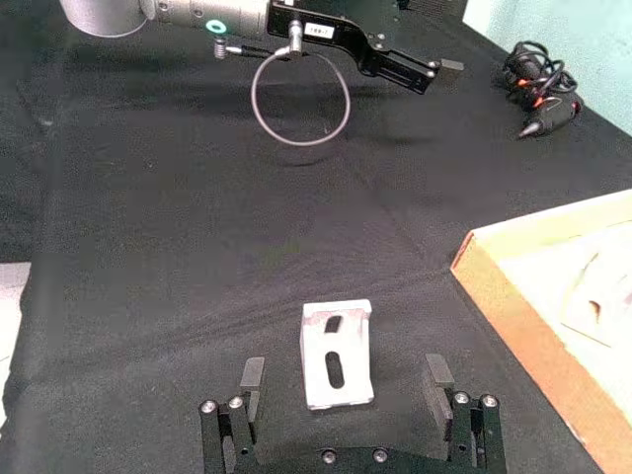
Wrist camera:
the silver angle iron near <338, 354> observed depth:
22.0 cm
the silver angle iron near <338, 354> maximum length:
5.5 cm
